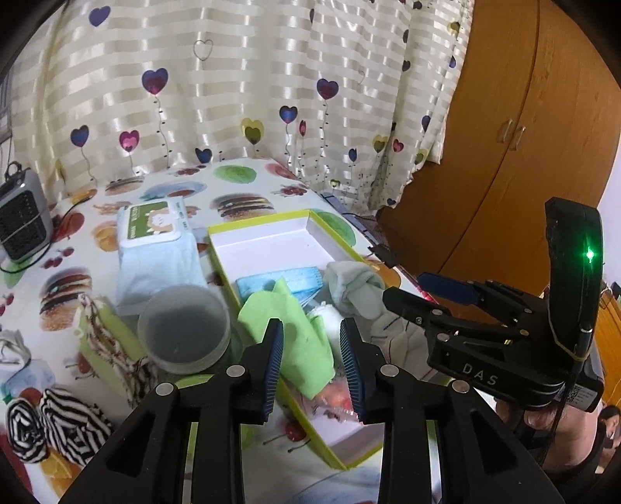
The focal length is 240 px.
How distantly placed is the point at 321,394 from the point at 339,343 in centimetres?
4.8

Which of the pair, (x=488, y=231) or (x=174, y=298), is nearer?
(x=174, y=298)

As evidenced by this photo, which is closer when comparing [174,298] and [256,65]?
[174,298]

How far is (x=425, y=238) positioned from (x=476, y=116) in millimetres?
556

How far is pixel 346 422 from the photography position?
0.167m

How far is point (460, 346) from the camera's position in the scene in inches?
3.87

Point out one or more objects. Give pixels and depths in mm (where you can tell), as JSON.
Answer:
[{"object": "patterned tablecloth", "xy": [163, 198]}, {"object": "frosted round lid", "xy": [184, 330], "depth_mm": 143}, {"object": "green-and-striped folded cloth", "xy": [113, 345], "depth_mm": 119}, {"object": "pale blue cloth", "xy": [158, 268], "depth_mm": 180}, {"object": "light green cloth", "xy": [295, 330], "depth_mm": 173}]

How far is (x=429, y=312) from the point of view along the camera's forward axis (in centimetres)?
13.7

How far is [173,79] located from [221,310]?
51.9 centimetres

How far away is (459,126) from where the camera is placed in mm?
655

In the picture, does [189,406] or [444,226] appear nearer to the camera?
[189,406]

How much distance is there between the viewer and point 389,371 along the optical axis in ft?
0.250

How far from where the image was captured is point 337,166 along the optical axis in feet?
2.464

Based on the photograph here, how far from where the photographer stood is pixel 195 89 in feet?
1.195

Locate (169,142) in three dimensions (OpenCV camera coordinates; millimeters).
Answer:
(-328, -283, 435)

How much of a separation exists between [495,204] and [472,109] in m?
0.365

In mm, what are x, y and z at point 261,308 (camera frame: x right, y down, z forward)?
(-38, 35, 180)

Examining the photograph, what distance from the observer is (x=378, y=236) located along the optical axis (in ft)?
2.543
